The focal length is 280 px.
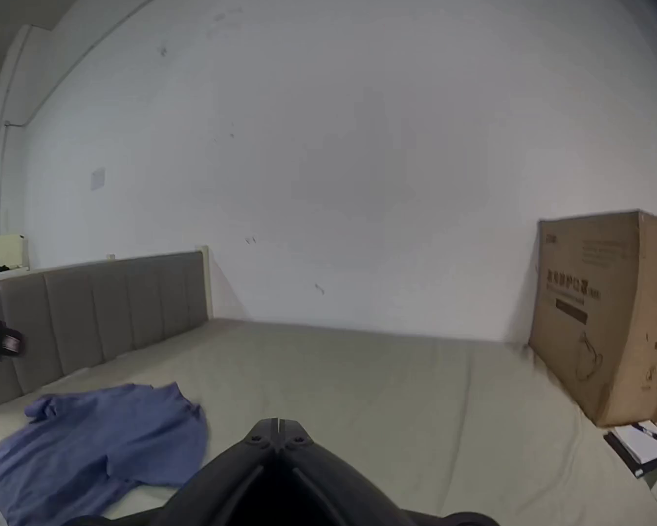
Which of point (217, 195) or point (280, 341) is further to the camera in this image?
point (217, 195)

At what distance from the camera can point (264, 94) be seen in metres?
1.21

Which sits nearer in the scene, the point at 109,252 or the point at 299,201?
the point at 299,201

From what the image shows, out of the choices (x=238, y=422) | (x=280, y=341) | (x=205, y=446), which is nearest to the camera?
(x=205, y=446)

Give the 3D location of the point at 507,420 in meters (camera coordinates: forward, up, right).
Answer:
(0.483, -0.323, 0.423)

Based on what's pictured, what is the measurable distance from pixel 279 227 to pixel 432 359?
0.83 m

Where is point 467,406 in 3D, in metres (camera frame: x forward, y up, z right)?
(0.556, -0.318, 0.346)

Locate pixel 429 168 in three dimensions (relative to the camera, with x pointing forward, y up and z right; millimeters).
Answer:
(1057, 385, 414)

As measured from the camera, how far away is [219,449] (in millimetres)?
392

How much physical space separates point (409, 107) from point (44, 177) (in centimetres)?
344.3

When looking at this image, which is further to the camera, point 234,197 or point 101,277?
point 234,197

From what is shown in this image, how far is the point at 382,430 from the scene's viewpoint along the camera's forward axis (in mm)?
481

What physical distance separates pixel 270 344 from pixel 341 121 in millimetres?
969

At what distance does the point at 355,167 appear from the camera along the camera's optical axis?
3.718 feet

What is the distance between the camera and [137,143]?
1448mm

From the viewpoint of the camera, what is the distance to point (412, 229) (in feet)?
3.59

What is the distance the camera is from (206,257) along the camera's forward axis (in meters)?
1.33

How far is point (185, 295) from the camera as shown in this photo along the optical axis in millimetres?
1149

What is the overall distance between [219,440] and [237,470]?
0.48 metres

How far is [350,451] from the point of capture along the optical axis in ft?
1.37

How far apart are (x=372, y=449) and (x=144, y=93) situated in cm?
223.9

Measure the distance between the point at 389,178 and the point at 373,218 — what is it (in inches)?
7.06

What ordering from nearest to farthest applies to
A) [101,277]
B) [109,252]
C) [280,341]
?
[101,277] < [280,341] < [109,252]
